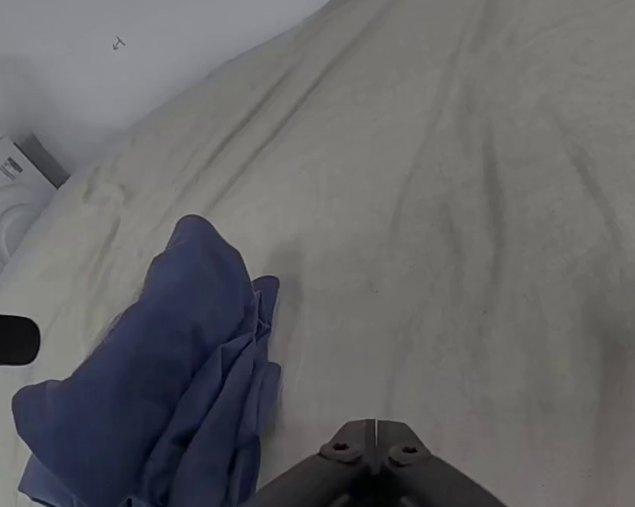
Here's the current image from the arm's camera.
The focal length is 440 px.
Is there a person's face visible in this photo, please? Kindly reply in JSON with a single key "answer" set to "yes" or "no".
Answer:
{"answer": "no"}
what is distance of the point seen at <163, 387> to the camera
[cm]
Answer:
20.9
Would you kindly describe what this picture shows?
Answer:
A dark gripper points toward a wide, wrinkled pale fabric surface with a bundle of folded blue cloth on it, while part of a white appliance-like object shows at the left edge.
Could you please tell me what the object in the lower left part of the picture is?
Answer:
A folded blue cloth
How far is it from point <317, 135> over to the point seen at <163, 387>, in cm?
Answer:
31.3
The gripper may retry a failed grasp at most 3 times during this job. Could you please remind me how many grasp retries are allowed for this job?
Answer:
3 retries
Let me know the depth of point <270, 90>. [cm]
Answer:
64.5
